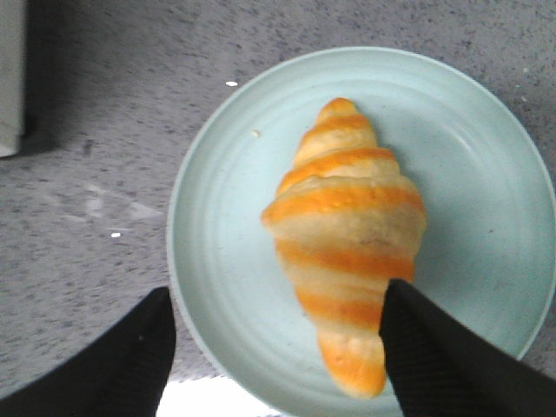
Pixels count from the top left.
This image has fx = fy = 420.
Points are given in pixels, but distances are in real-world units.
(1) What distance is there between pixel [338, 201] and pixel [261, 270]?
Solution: approximately 72 millimeters
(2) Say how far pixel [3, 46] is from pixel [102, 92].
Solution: approximately 60 millimeters
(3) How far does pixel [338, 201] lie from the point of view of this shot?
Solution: approximately 203 millimeters
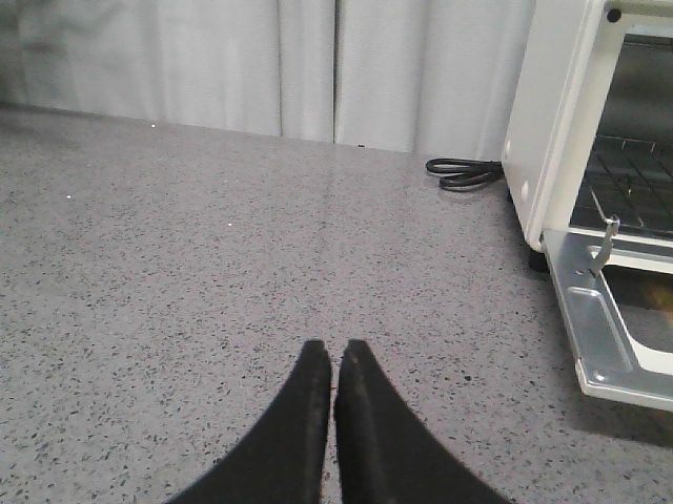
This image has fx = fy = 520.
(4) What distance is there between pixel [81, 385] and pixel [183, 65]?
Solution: approximately 509 millimeters
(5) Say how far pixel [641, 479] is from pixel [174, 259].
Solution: approximately 314 millimeters
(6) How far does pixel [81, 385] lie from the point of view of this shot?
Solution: approximately 269 millimeters
